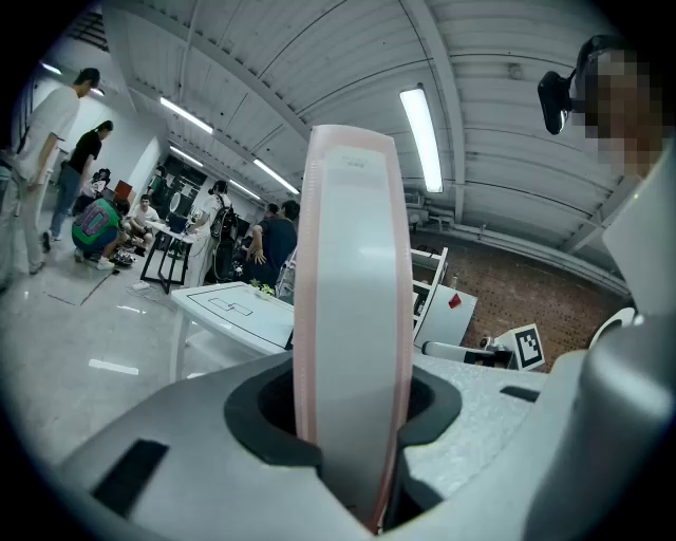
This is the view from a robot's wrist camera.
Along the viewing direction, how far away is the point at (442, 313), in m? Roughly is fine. roughly 1.89 meters
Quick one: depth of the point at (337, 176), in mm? roughly 66 millimeters
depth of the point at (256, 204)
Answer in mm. roughly 5513 millimeters
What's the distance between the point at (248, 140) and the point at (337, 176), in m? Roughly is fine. roughly 4.21 meters
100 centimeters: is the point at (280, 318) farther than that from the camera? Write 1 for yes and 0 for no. 0
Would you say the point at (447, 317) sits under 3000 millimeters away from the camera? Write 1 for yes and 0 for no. 1
